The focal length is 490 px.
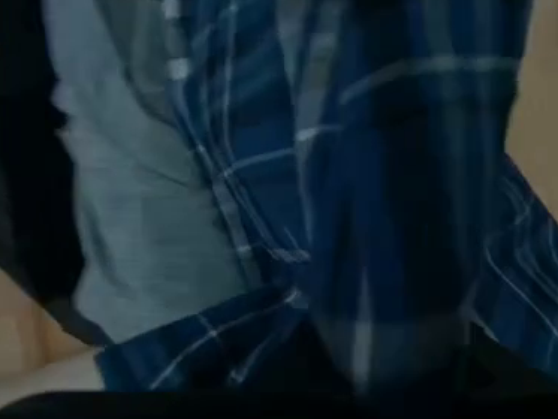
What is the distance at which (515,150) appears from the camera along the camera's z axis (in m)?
0.318

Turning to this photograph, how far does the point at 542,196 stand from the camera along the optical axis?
1.035ft

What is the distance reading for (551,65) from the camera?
31.9cm

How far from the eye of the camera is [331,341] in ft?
0.229

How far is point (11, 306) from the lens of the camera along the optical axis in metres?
0.353

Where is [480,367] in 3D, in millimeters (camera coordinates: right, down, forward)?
(26, 21, 61)

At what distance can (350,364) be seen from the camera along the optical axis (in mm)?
64

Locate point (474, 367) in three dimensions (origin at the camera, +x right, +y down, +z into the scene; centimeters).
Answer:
(2.6, 2.1, 6.1)

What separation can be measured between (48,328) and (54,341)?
10 millimetres

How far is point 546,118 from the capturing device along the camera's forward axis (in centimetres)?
31.7

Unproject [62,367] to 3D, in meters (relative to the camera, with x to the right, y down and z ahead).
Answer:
(-0.137, 0.100, 0.324)

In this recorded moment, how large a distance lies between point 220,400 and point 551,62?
1.192 ft

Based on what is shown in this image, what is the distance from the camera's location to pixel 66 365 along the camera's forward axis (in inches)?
12.77

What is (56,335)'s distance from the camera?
0.348m
